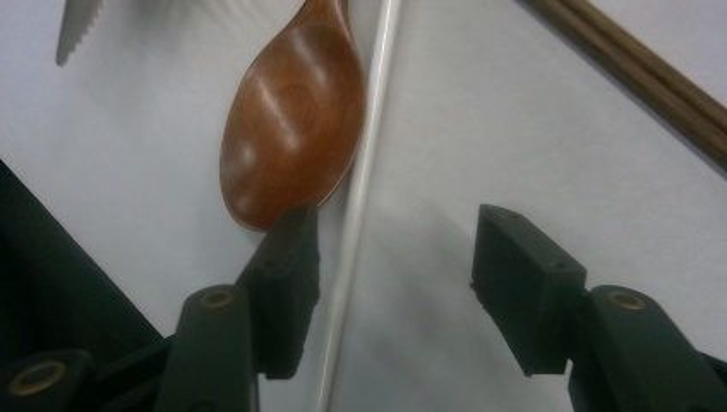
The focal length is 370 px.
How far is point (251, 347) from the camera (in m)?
0.053
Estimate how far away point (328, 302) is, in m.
0.122
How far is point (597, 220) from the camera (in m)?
0.121
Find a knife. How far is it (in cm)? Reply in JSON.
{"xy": [81, 19], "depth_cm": 10.3}
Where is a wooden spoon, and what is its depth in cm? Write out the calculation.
Pixel: (299, 105)
Endpoints: (238, 96), (359, 132)
Size in the image = √((359 − 238)² + (132 − 96)²) = 126 px
True size ≈ 3.8 cm
Distance = focal length × true size ÷ size in the image = 370 × 3.8 ÷ 126 = 11.2 cm
